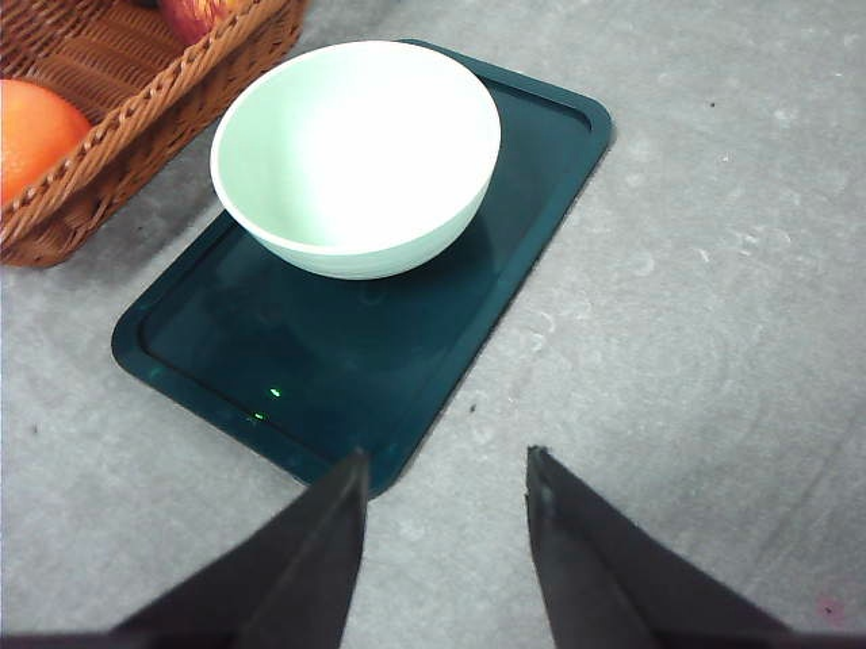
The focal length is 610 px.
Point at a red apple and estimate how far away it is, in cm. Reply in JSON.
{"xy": [191, 19], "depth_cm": 35.9}
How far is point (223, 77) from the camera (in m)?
0.361
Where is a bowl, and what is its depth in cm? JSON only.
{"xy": [353, 158], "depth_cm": 33.5}
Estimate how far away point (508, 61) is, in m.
0.396
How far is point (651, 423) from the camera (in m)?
0.274
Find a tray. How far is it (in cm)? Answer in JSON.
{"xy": [314, 368], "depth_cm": 29.3}
